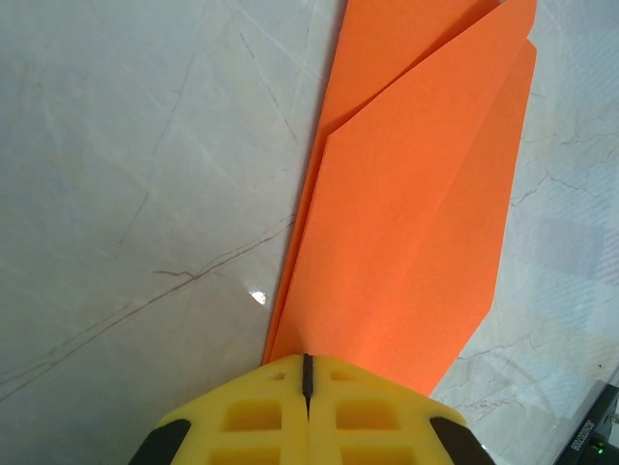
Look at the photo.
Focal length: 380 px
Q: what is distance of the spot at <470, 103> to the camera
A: 116 mm
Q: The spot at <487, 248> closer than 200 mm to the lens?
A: yes
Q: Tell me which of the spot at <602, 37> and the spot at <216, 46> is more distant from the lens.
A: the spot at <602, 37>
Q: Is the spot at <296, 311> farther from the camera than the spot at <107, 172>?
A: yes
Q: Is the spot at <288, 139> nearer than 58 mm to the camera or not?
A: no
